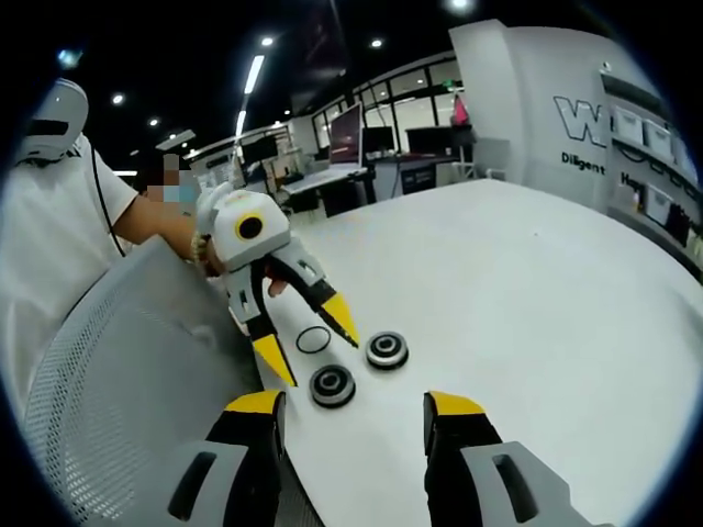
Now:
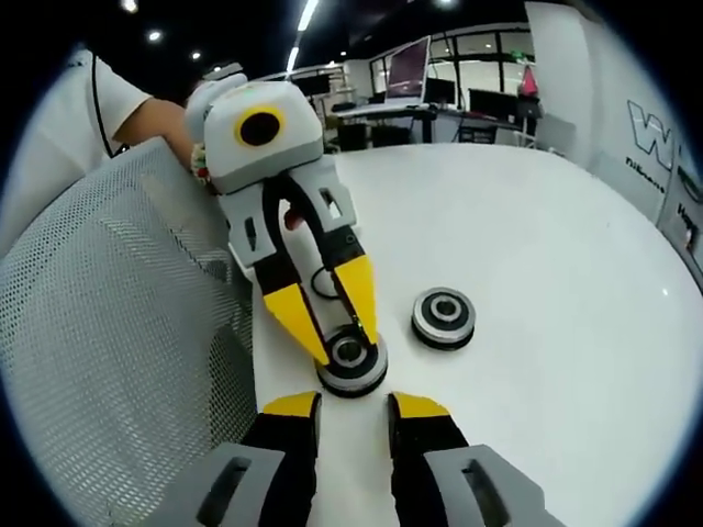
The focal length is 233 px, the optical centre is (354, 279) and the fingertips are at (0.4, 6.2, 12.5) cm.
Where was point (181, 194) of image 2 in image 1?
[180, 280]
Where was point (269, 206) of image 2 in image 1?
[255, 281]
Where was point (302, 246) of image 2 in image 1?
[279, 310]
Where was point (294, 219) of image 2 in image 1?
[279, 284]
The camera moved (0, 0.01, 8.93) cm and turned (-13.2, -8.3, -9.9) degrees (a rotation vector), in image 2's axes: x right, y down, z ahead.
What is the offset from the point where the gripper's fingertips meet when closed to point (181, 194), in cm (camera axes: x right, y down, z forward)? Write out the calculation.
Match in image 1: (180, 280)
Lens distortion: too large to triangulate
Estimated depth ≈ 18.4 cm
Right of the camera ≈ -18.2 cm
Down from the camera ≈ -9.0 cm
Offset = (right, down, depth) - fingertips = (-18.2, -9.0, 18.4) - (0.4, 6.2, 12.5) = (-18.6, -15.2, 5.9) cm
Would the fingertips close on that exact spot? no
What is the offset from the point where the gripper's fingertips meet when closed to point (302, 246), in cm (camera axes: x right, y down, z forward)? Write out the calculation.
Match in image 1: (279, 310)
Lens distortion: too large to triangulate
Estimated depth ≈ 23.8 cm
Right of the camera ≈ -5.4 cm
Down from the camera ≈ -3.5 cm
Offset = (right, down, depth) - fingertips = (-5.4, -3.5, 23.8) - (0.4, 6.2, 12.5) = (-5.8, -9.7, 11.3) cm
Would the fingertips close on that exact spot? no
